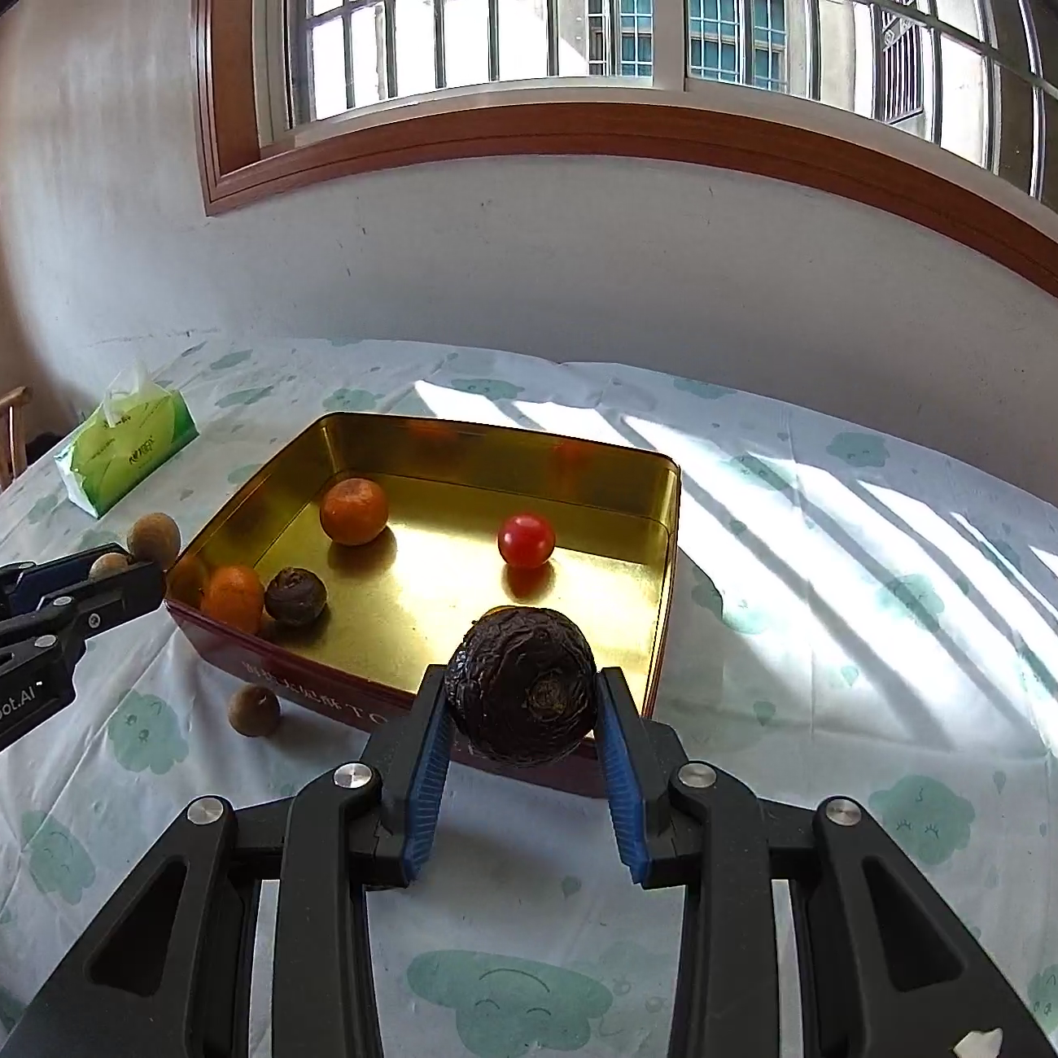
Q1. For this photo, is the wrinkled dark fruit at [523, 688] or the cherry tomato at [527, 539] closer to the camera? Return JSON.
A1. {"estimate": "wrinkled dark fruit"}

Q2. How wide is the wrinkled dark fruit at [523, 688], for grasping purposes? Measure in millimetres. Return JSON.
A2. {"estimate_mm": 33}

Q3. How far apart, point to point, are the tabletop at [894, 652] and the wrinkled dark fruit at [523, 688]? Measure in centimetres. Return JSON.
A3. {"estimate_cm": 24.1}

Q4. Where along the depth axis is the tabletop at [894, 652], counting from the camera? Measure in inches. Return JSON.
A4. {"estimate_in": 8.7}

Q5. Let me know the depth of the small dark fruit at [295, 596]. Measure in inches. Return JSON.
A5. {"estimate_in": 9.4}

